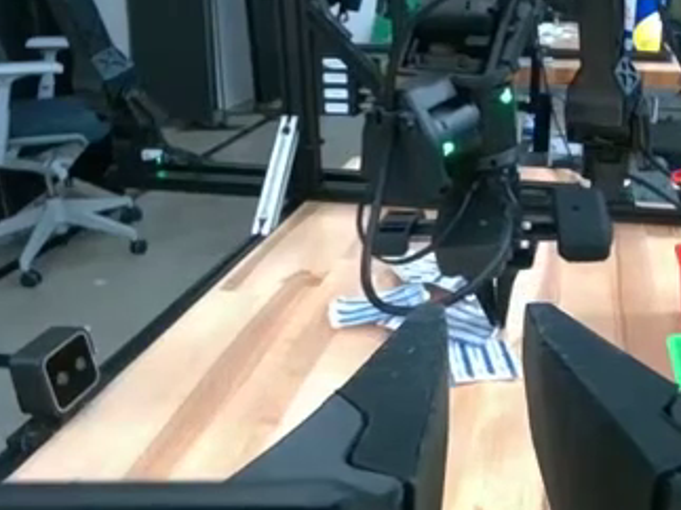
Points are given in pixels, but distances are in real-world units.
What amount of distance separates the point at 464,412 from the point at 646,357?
156 millimetres

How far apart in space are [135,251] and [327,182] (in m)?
2.12

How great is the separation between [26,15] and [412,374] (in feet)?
10.94

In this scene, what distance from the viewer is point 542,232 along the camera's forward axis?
0.50m

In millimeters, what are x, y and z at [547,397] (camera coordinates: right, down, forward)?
(28, 19, 91)

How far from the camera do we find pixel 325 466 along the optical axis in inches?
2.39

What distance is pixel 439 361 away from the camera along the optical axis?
3.33 inches

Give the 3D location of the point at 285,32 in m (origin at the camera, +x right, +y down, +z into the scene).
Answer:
(-0.061, -0.254, 0.790)

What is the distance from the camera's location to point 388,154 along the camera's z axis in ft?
1.43

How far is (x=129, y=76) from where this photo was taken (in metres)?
0.89

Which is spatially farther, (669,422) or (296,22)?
(296,22)

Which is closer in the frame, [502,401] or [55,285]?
[502,401]

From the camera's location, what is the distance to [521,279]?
0.64 meters

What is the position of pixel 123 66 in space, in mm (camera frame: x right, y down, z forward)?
(-263, -232, 876)

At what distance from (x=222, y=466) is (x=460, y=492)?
0.480 feet

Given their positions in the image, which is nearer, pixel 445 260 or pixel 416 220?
pixel 445 260

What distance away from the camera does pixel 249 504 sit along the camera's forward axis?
0.04 m

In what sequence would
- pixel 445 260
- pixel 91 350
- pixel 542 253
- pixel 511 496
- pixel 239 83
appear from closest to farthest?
pixel 511 496 → pixel 445 260 → pixel 91 350 → pixel 542 253 → pixel 239 83

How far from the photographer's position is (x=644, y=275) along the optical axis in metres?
0.63

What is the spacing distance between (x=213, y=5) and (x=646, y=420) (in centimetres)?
386.9

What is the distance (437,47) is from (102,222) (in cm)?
261.3

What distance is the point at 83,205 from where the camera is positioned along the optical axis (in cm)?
287.3

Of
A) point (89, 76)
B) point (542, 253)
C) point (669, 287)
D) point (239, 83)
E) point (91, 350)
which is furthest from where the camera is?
point (239, 83)
